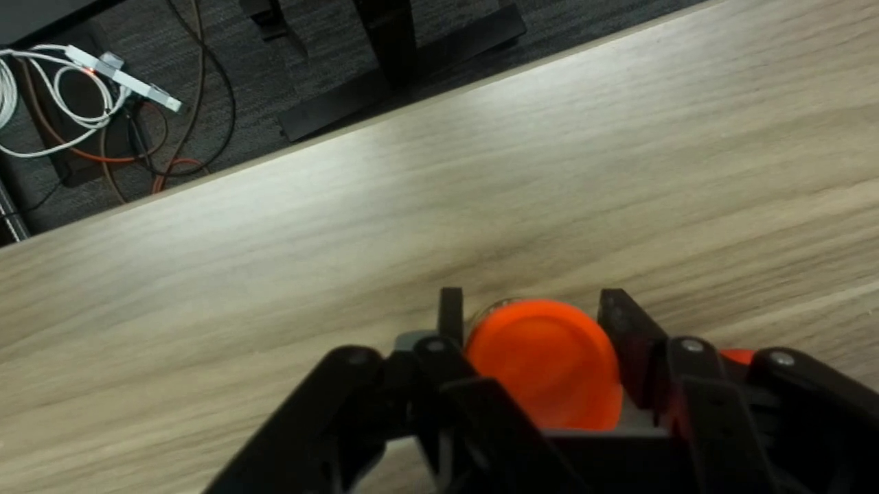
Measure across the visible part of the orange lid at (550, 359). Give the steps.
Actual size ≈ 4.9 cm
Edge pixels: (495, 309), (617, 420)
Size in pixels = sqrt((617 - 495)^2 + (420 - 309)^2) = 165 px
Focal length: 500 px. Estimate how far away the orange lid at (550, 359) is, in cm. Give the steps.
Depth = focal length * actual size / size in pixels = 500 * 4.9 / 165 = 14.8 cm
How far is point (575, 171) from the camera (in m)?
0.20
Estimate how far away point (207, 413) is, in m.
0.21
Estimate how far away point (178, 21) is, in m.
1.22
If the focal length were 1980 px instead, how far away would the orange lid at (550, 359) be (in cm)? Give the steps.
Depth = focal length * actual size / size in pixels = 1980 * 4.9 / 165 = 58.8 cm
